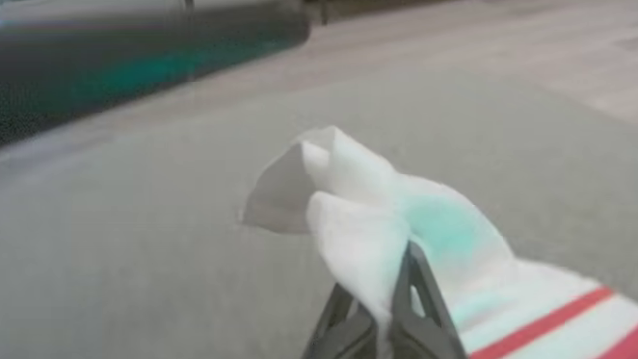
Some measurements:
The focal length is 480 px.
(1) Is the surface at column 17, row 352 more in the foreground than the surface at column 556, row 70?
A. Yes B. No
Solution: A
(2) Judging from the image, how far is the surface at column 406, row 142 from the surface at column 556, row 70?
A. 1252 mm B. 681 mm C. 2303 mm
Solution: A
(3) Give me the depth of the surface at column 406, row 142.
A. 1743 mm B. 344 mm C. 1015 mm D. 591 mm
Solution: B
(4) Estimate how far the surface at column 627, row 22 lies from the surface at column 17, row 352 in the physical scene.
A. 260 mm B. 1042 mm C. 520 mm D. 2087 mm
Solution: D
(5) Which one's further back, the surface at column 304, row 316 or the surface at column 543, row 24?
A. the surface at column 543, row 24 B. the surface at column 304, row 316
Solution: A
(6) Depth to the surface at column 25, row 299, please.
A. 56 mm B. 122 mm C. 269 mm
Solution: C
